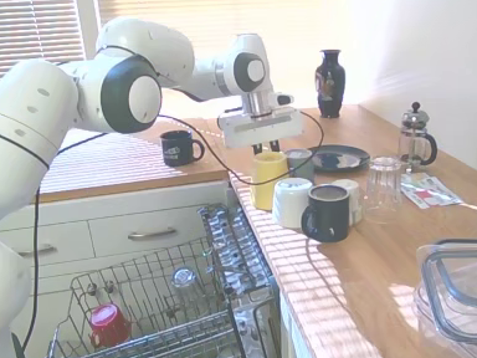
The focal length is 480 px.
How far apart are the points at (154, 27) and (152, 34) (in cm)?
2.1
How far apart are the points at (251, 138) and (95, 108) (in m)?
0.53
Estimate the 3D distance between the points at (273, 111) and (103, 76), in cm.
54.0
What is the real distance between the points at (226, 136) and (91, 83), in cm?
50.5
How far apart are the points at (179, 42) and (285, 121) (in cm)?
40.5
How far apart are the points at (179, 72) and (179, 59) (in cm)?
2.5
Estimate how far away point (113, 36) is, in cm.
75.5
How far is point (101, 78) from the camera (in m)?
0.69
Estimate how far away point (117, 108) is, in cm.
67.9
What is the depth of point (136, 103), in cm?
68.8
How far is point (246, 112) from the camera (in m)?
1.15
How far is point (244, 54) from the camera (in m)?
1.04
